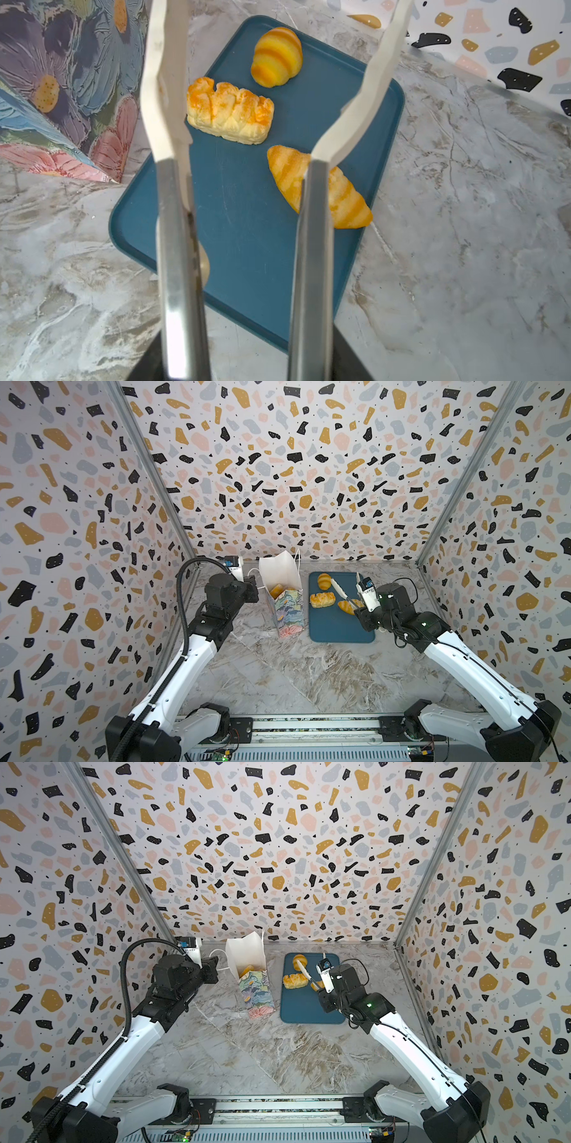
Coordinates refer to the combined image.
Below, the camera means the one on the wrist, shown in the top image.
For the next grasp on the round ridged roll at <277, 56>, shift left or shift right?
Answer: right
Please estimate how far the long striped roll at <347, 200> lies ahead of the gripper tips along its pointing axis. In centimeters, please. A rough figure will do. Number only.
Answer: 20
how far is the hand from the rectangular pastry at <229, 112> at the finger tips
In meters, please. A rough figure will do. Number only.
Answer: 0.26
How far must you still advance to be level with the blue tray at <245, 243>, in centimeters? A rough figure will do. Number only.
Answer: 19
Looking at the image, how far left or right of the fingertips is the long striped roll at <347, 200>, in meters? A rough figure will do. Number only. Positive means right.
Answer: 0.11
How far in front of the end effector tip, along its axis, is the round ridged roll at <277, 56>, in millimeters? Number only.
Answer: 334
